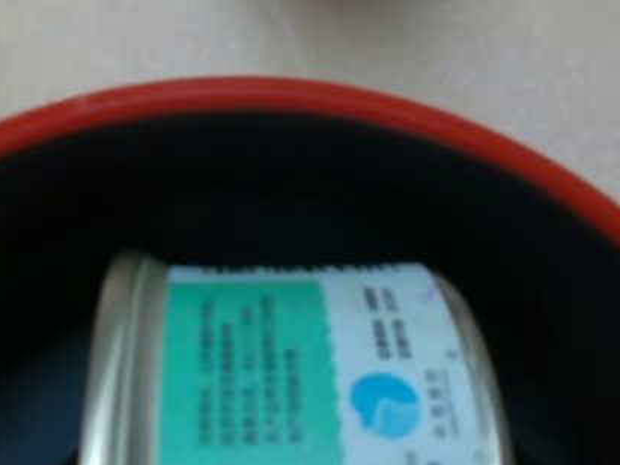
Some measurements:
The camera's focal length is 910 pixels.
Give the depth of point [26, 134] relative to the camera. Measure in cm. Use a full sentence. Measured from the camera, point [26, 134] is 10.6 centimetres away.
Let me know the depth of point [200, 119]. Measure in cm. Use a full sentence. The range from the camera to point [200, 119] is 11.1 centimetres.
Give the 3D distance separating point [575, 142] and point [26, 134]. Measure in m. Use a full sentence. The segment joining point [575, 142] and point [26, 134] has a length of 0.108 metres.
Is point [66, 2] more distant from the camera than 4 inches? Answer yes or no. Yes
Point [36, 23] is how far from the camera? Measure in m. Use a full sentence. Seen from the camera, point [36, 23] lies at a depth of 0.163 metres.
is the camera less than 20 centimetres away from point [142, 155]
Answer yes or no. Yes
